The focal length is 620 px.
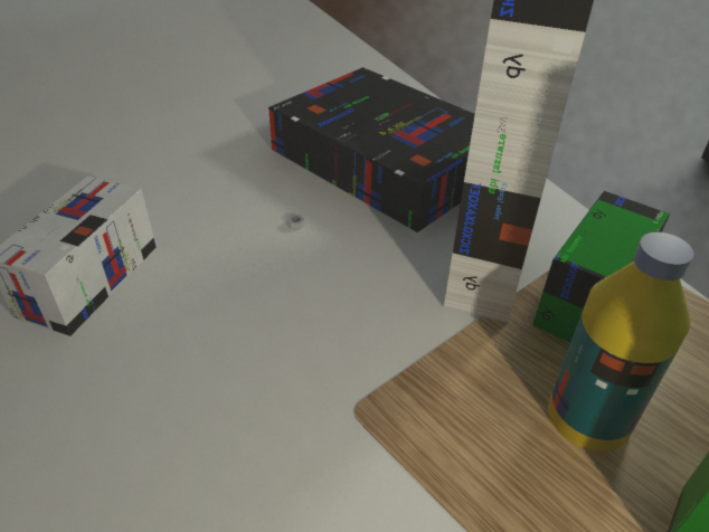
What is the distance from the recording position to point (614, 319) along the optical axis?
0.385m

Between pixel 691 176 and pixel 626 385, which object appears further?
pixel 691 176

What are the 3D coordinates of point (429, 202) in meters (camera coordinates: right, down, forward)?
(0.078, -0.066, 0.639)

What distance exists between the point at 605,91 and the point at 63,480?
8.135 feet

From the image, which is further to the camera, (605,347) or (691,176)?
(691,176)

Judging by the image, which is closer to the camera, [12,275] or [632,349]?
[632,349]

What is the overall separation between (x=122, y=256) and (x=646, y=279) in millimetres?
442

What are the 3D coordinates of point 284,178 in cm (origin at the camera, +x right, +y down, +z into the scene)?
(-8.2, -10.3, 72.4)

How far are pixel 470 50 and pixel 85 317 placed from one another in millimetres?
2498

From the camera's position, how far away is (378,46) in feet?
8.954

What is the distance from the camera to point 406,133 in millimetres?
689

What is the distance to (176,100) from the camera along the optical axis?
34.18 inches

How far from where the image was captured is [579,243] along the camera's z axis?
0.514 metres

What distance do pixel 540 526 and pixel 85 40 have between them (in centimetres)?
99.9

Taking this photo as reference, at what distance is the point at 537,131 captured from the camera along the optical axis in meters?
0.430

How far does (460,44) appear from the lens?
9.074 feet

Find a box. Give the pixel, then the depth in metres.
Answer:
[378,143], 0.672 metres

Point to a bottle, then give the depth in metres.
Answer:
[623,345], 0.386 metres

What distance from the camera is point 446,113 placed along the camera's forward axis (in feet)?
2.385
